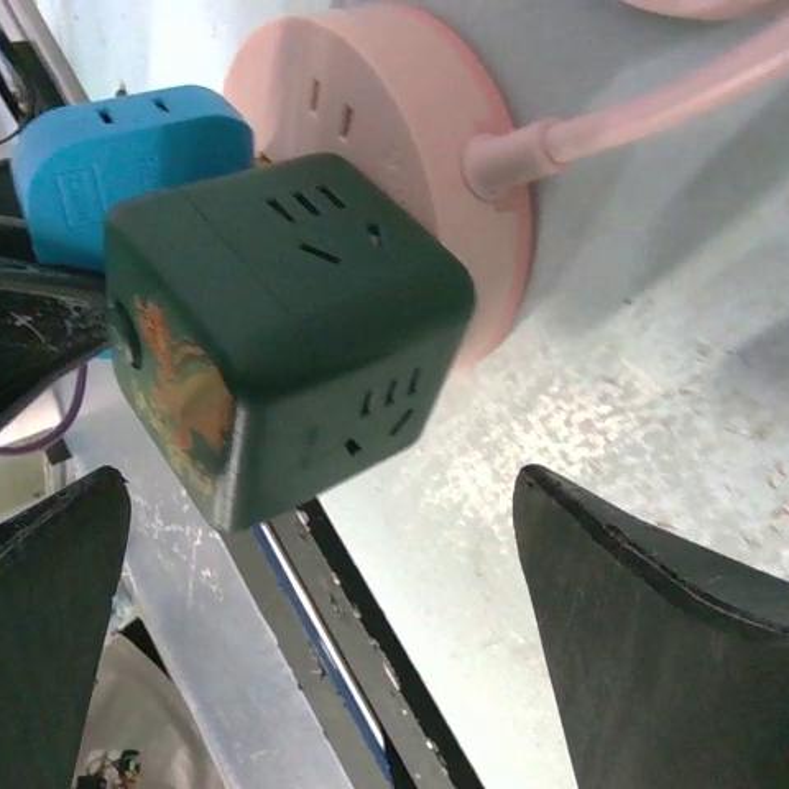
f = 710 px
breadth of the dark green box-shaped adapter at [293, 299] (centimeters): 7.4
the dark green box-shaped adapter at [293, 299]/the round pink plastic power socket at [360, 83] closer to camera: dark green box-shaped adapter
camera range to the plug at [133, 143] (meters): 0.153
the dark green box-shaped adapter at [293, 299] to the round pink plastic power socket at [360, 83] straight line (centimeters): 5.7
